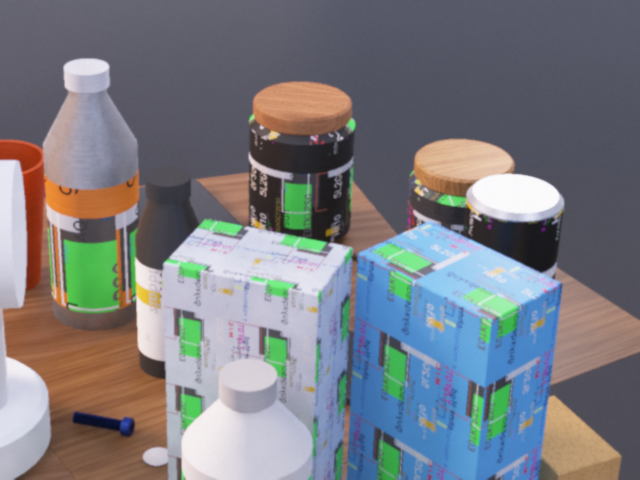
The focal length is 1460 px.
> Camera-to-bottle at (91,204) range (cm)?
roughly 100.1 cm
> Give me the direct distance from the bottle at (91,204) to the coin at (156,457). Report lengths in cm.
roughly 19.0 cm
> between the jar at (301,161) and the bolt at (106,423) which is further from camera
the jar
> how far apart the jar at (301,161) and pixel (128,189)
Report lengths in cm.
roughly 16.3 cm
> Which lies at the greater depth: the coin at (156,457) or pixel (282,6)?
pixel (282,6)
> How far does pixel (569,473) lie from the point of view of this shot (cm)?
roughly 86.4 cm
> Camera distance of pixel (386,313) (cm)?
roughly 81.5 cm
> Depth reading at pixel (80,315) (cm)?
roughly 104.4 cm
